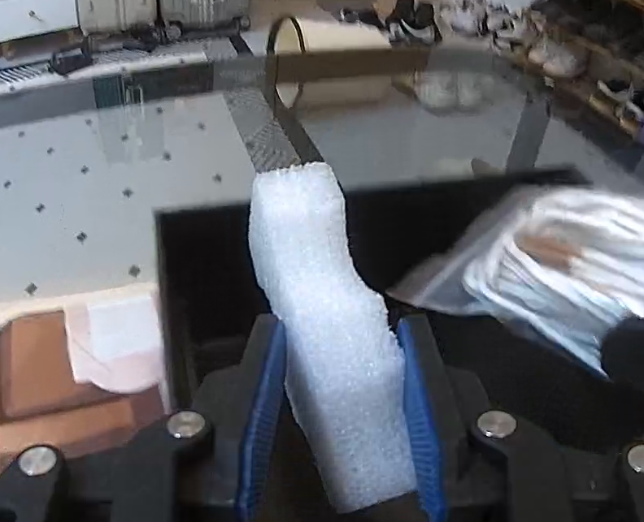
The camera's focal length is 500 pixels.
Input: Pixel (179, 164) closer than pixel (630, 240)?
Output: no
Input: i need the depth for pixel (547, 29)
Roughly is fine.
Output: 1558 mm
Input: Please report how much more distance separates the camera from pixel (3, 403) than from pixel (362, 393). Roughly is fine.
Output: 64 mm
Input: What depth would a depth sensor at the camera report for pixel (306, 99)? Roughly is fine.
Output: 415 mm
Input: Given 60 mm, is pixel (258, 227) nearer the camera than that?
Output: no
Input: Could you work out the distance between pixel (362, 393) and pixel (306, 99)? Roughly is fine.
Output: 348 mm
